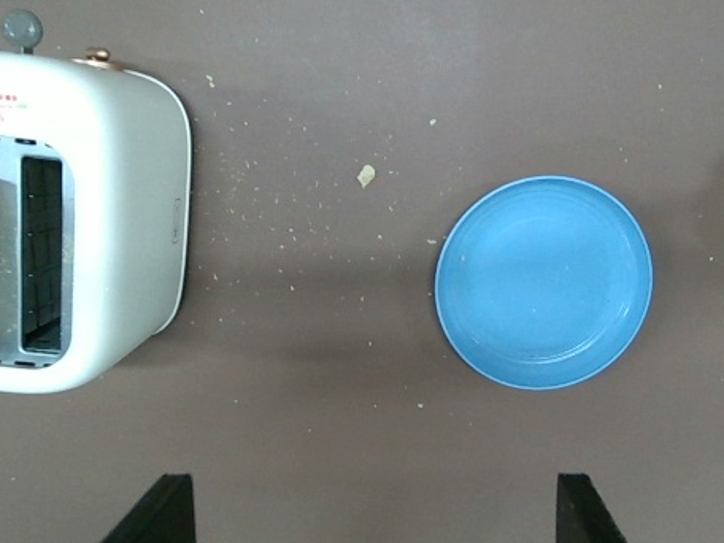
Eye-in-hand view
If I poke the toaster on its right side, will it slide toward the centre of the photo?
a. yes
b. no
b
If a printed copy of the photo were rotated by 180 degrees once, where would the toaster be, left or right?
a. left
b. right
b
